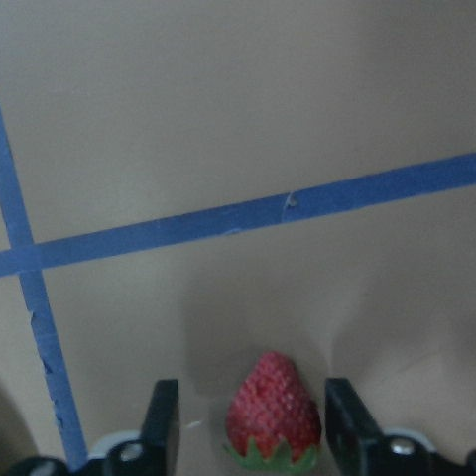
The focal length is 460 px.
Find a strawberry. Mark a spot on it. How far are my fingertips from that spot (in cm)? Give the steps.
Where the fingertips would meet: at (251, 405), depth ≈ 16.0 cm
Strawberry: at (273, 421), depth ≈ 13.9 cm
Ahead = object depth - fingertip depth = 13.9 - 16.0 = -2.1 cm
Right of the fingertips ≈ 0.5 cm
Down from the fingertips ≈ -0.3 cm
Total distance = √(ahead² + right² + down²) = √((-2.1)² + 0.5² + (-0.3)²) = 2.2 cm
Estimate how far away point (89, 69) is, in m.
0.16
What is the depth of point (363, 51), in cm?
14.3
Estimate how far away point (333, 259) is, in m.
0.15
